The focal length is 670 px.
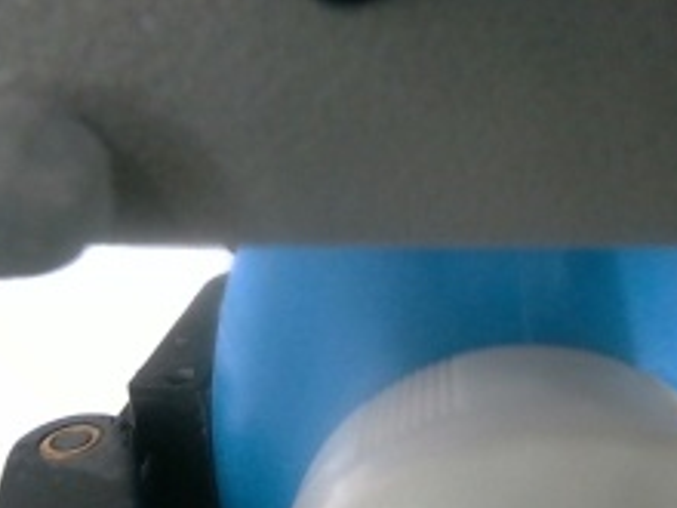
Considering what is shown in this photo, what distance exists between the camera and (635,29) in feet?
0.147

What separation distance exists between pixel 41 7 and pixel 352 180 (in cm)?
2.5

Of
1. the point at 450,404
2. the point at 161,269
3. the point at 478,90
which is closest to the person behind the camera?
the point at 478,90

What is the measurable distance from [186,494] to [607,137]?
6.8cm

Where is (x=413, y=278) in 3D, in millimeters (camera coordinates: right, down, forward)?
(8, 3, 73)

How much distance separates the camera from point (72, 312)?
305 millimetres

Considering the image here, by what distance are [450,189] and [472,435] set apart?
0.024 meters

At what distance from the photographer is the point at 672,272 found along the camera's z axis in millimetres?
73

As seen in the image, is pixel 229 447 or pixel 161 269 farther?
pixel 161 269

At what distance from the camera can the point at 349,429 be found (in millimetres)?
70

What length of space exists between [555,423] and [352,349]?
0.93 inches

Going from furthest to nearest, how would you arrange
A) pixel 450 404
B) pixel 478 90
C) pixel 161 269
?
pixel 161 269
pixel 450 404
pixel 478 90

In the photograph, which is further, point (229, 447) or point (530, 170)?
point (229, 447)

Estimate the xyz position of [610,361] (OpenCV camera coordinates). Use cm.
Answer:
(2.9, 1.2, 6.9)

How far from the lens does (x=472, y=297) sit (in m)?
0.072

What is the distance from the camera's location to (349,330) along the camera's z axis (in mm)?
74

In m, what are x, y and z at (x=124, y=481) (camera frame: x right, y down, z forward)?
(-0.023, 0.025, 0.074)

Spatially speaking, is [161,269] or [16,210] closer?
[16,210]

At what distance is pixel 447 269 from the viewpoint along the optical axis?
72 mm

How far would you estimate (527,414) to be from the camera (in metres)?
0.060

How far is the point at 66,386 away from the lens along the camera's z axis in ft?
1.014

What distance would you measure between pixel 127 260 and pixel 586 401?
0.266 metres

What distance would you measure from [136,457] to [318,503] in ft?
0.096
